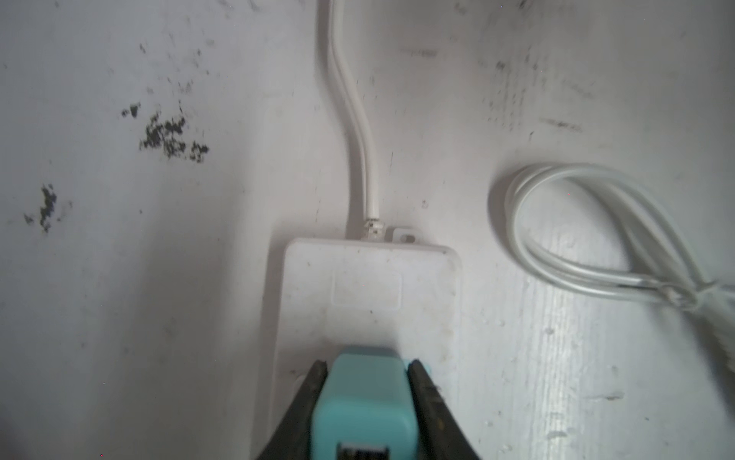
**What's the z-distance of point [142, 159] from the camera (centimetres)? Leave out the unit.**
16.2

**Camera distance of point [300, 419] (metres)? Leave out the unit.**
0.067

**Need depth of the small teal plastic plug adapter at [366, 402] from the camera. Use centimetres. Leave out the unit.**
6.5

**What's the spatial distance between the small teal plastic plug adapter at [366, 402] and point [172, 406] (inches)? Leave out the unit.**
5.6

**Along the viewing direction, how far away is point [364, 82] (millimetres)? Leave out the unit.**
152

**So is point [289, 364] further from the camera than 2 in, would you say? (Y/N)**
Y

